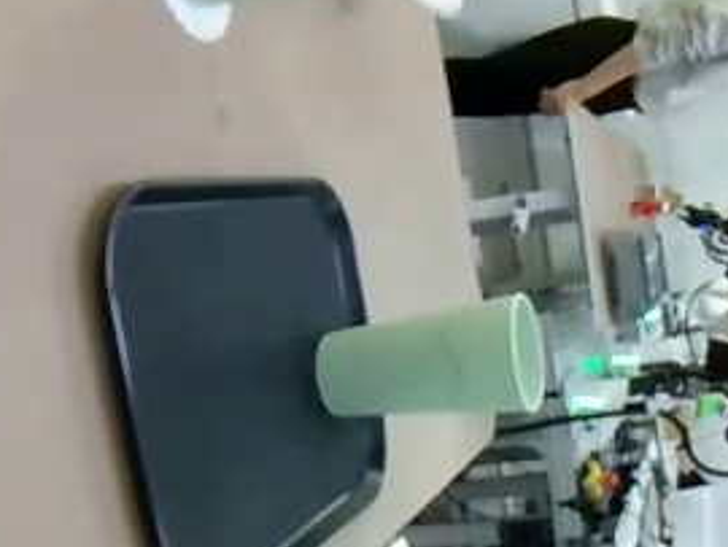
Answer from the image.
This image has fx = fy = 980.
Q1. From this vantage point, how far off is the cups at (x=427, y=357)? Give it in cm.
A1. 69.9 centimeters

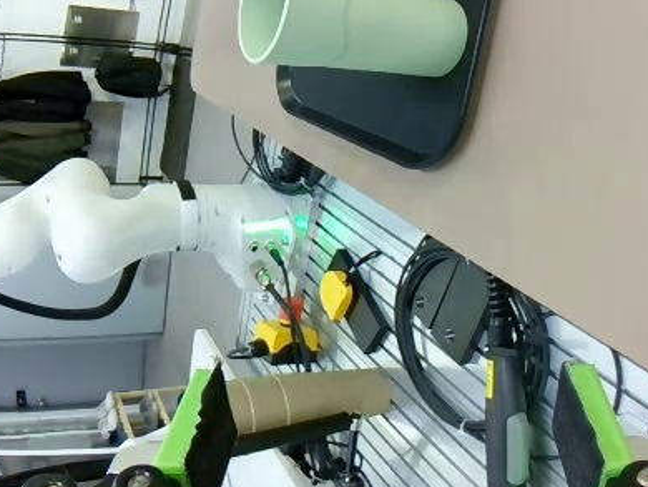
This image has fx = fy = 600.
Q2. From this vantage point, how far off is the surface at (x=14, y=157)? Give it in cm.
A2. 368.3 centimeters

